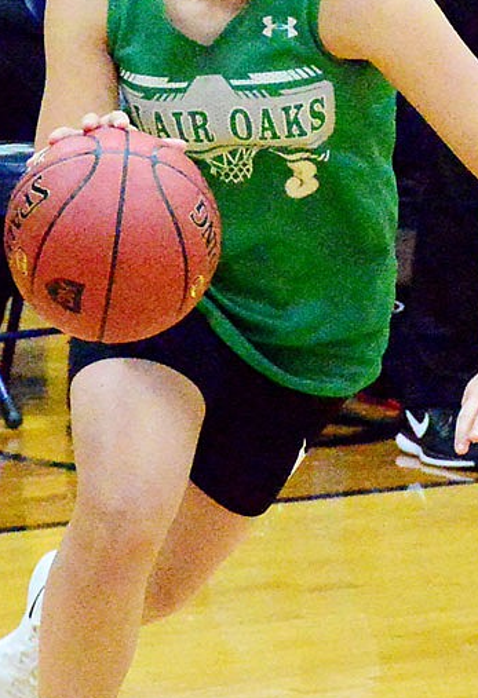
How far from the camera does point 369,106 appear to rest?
195 inches

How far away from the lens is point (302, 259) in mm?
4991

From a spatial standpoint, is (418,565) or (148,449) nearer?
(148,449)

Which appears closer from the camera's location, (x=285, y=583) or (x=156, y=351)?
(x=156, y=351)

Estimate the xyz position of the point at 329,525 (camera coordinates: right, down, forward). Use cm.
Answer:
(19, 36, 789)

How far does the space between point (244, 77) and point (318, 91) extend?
0.11m

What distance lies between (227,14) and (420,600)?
2339 mm

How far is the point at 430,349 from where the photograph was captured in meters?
8.73

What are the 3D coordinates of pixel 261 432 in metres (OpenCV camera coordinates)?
(0.03, 0.11, 5.09)

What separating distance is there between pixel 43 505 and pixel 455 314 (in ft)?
3.75

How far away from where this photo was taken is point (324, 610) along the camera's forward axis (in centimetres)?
687

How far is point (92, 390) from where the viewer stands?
4.75 meters

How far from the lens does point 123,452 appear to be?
15.0ft

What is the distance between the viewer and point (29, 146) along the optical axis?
9.93m

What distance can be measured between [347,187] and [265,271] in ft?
0.51

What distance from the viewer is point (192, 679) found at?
624 centimetres

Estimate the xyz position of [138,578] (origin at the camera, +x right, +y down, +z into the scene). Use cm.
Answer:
(-12, 28, 462)

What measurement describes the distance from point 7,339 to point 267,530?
7.43ft

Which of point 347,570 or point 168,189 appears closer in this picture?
point 168,189

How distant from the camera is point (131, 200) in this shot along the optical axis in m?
4.52

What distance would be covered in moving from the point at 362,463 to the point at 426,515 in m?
0.86
